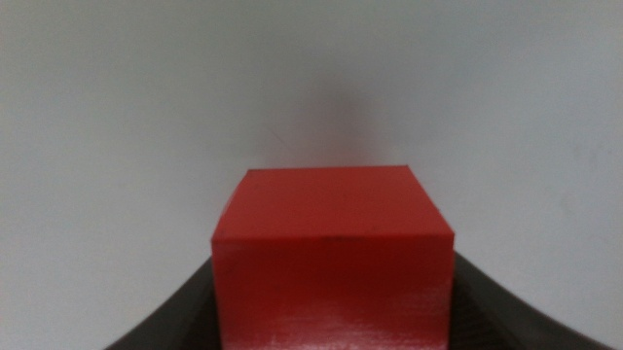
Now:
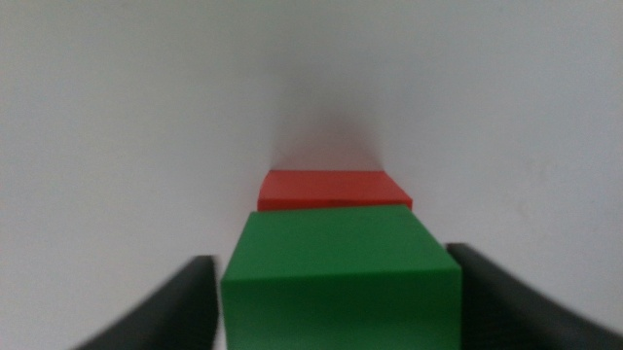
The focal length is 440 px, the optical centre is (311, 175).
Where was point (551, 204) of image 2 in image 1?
[601, 197]
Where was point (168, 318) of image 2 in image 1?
on the gripper
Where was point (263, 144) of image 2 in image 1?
[256, 126]
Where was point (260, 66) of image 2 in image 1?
[251, 29]
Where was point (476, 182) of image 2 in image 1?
[513, 171]
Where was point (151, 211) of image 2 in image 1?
[122, 207]
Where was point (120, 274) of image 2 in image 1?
[88, 281]
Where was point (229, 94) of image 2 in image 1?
[213, 64]
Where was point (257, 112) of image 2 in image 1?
[249, 86]
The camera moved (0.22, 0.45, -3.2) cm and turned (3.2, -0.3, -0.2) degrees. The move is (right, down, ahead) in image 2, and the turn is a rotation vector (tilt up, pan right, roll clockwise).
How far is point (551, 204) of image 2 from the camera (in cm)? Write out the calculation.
Same point in image 1: (601, 197)
Lens distortion: small
Corrected for the turn = (601, 197) rotated by (-3.2, 0.3, 0.2) degrees = (605, 223)
Disparity in x = 605 - 551 = 54 px
Pixels from centre = 605 - 311 = 294 px
Depth = (focal length * move right - pixels from centre * move ahead) / disparity = (440 * 0.22 - 294 * (-3.2)) / 54 = (96.8 - (-940.8)) / 54 = 1037.6 / 54 = 19.2 cm
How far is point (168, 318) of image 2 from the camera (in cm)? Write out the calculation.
Same point in image 1: it moves with the camera, so can't triangulate
Estimated depth ≈ 9.0 cm
